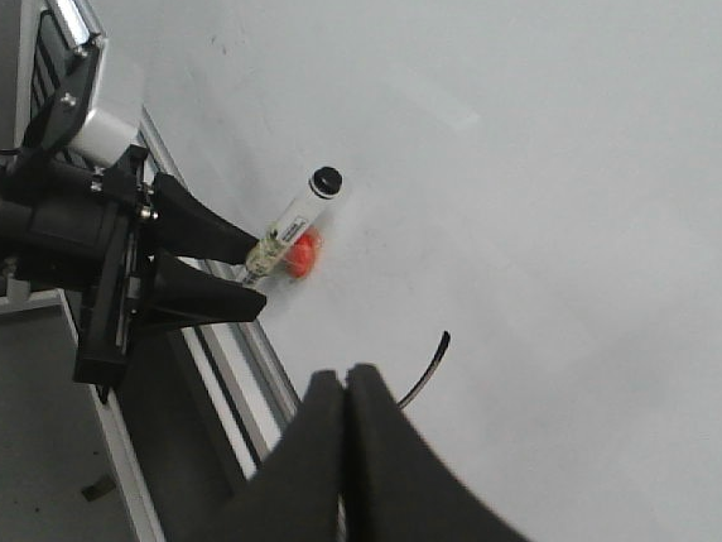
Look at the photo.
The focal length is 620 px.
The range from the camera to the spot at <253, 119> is 14.9 in.
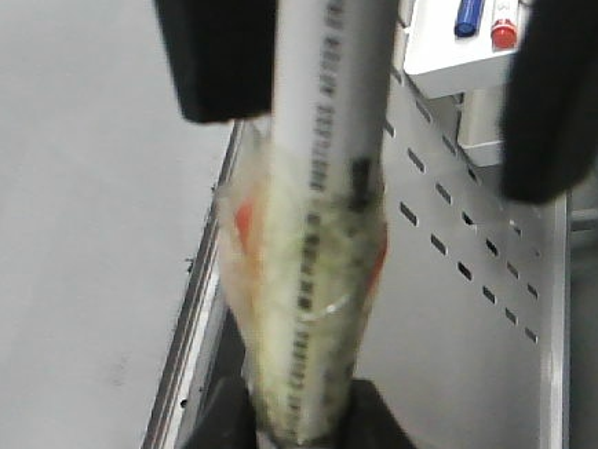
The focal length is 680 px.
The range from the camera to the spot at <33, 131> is 8.3 in.
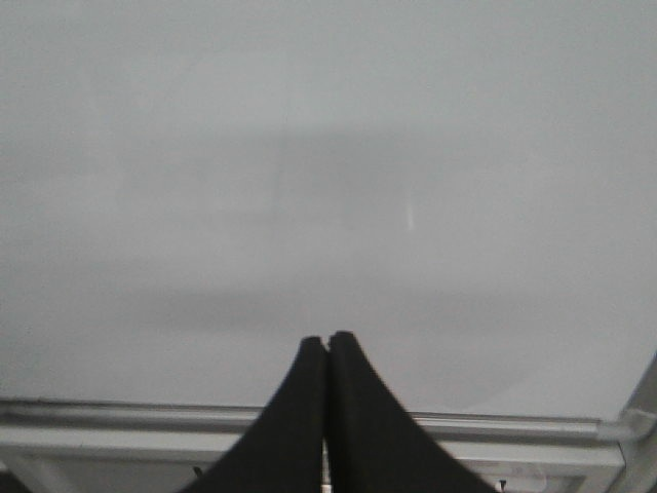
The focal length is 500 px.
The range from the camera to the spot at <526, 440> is 13.8 in.
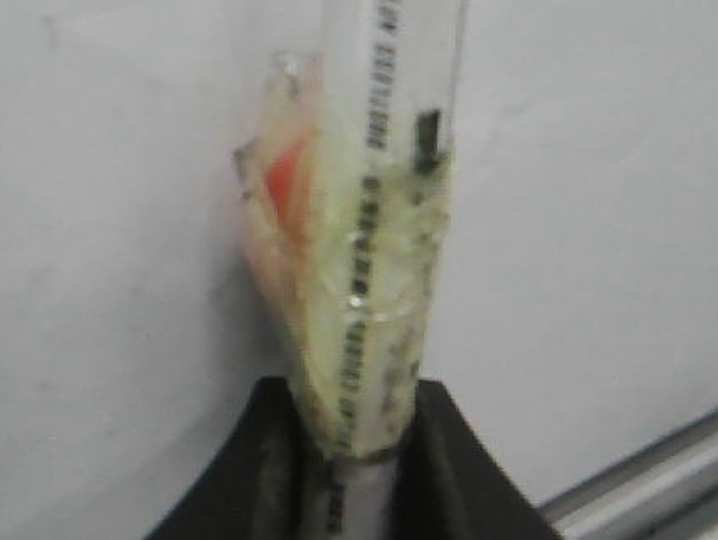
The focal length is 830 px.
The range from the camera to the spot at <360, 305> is 3.6 in.
